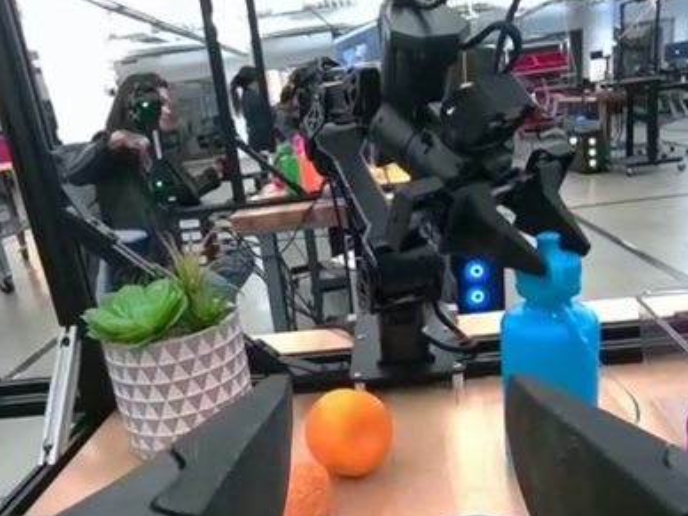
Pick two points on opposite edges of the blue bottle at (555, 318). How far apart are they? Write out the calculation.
Actual size ≈ 6.7 cm
Edge pixels: (505, 316), (598, 320)
Apparent size = √((598 - 505)² + (320 - 316)²) = 93 px
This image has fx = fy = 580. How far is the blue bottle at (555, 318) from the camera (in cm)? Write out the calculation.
Distance = focal length · actual size / apparent size = 580 · 6.7 / 93 = 41.8 cm
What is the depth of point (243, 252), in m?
2.10
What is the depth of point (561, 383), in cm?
41.7
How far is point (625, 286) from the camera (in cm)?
308.2
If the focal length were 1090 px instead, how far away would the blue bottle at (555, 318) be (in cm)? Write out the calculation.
Distance = focal length · actual size / apparent size = 1090 · 6.7 / 93 = 78.5 cm
